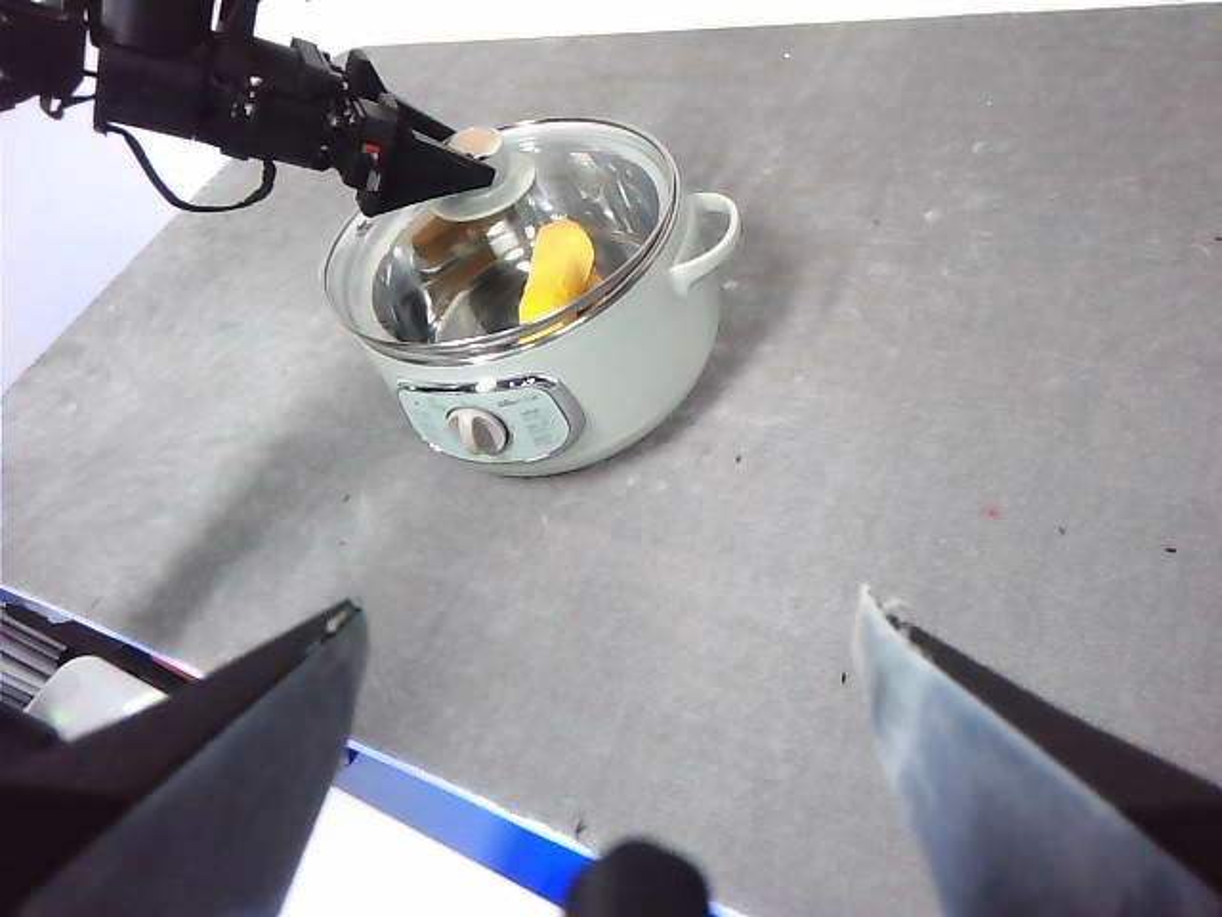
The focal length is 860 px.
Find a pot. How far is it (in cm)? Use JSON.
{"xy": [556, 325], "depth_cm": 48.6}
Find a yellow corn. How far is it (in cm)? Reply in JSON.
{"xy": [556, 268], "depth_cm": 60.4}
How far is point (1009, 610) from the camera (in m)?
0.459
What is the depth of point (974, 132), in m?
0.687
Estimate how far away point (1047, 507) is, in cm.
48.7
